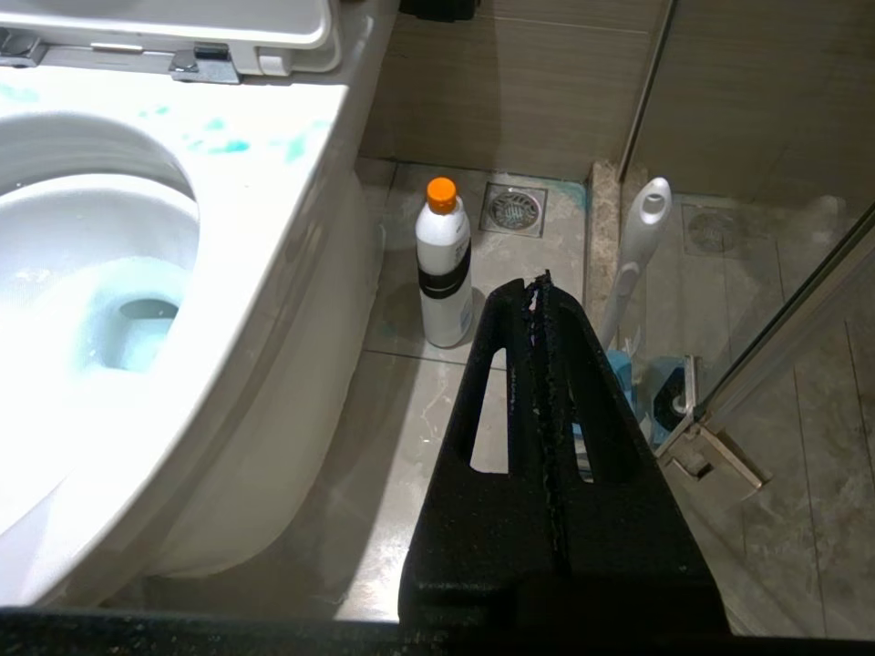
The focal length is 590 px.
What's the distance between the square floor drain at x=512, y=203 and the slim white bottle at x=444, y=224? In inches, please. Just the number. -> 14.5
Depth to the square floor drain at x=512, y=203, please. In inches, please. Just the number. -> 38.5
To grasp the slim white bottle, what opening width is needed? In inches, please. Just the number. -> 2.4
